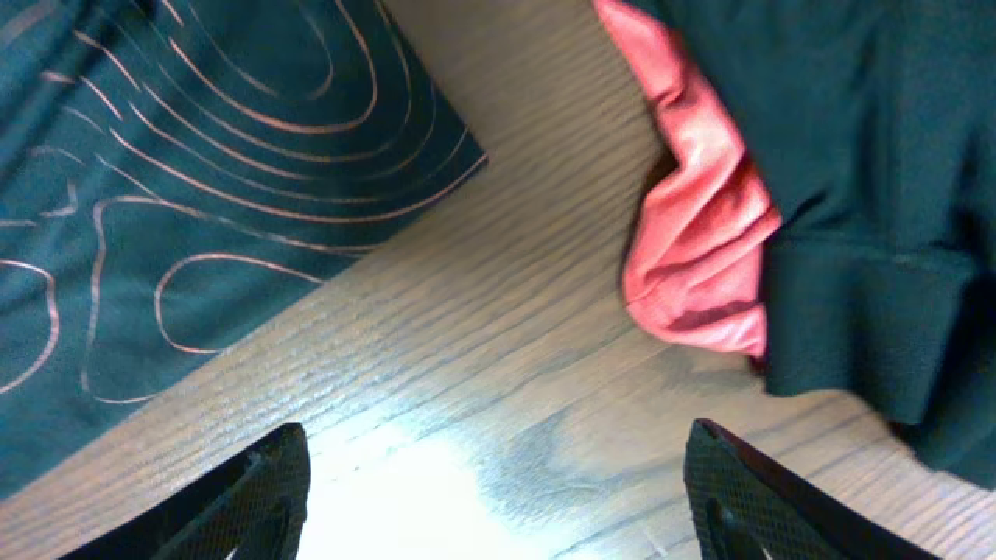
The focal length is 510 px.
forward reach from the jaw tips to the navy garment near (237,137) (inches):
4.8
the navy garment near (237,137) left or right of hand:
left
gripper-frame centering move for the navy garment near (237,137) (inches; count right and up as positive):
[-3.8, 1.6]
